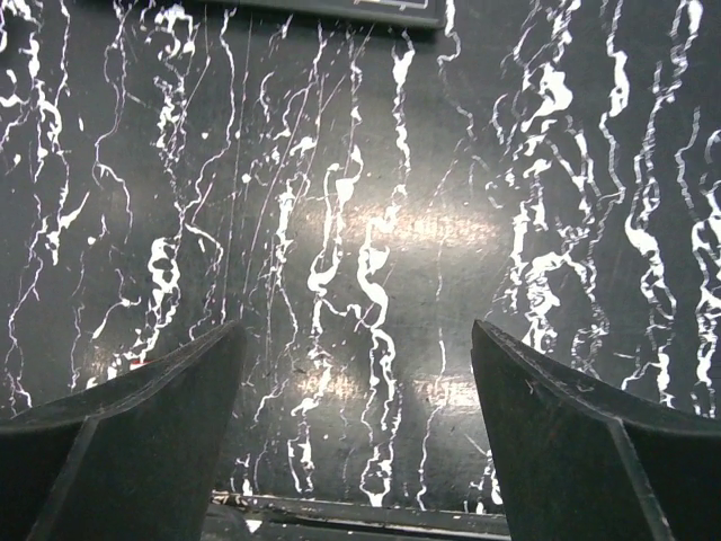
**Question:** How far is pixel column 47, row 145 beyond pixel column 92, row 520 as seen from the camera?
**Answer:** Around 0.290 meters, I think.

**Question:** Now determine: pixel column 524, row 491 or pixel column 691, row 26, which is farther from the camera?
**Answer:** Pixel column 691, row 26 is the more distant one.

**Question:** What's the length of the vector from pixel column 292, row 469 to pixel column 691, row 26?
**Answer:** Approximately 0.486 meters.

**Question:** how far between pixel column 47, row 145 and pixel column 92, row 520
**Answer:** I'd say 0.388 meters.

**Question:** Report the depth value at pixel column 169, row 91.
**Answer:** The depth is 0.358 meters.

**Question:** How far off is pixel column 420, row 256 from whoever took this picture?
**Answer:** Roughly 0.357 meters from the viewpoint.

